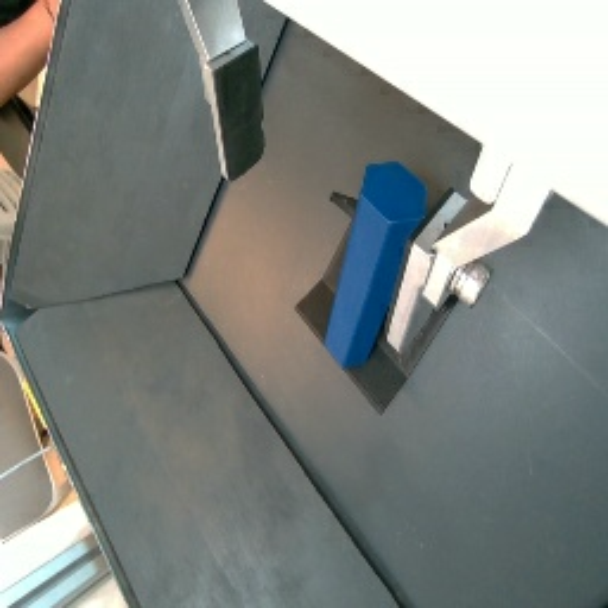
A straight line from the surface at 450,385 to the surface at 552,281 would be 0.11 metres long.
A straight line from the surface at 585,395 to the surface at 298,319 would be 0.27 metres long.
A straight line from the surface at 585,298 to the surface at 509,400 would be 0.09 metres long.
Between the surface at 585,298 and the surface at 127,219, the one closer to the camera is the surface at 585,298.
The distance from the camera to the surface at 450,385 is 0.35 metres.
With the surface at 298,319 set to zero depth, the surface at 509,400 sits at -0.11 metres.
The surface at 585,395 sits 0.30 metres from the camera.
